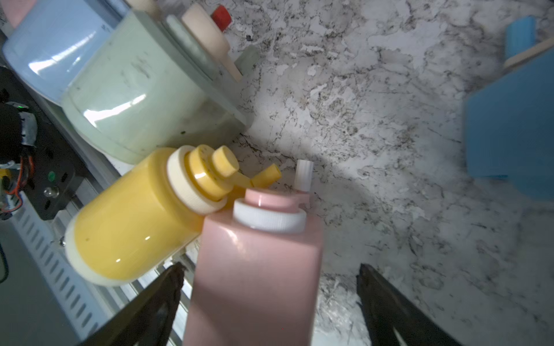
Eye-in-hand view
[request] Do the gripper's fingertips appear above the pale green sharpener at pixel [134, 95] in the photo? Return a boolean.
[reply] False.
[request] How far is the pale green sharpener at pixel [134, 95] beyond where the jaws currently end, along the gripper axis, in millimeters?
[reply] Approximately 28 mm.
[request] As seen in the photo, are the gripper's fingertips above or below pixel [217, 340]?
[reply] Above.
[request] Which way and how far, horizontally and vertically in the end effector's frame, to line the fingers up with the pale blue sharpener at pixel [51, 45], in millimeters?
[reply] 117 mm to the left and 96 mm up.
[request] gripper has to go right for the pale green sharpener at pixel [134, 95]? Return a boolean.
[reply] False
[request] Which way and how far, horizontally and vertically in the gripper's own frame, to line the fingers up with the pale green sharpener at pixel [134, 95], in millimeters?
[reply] 61 mm to the left and 76 mm up.
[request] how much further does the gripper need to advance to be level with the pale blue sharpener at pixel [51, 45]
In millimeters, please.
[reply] Approximately 55 mm.
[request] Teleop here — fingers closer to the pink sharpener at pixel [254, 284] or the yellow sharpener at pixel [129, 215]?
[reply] The pink sharpener.
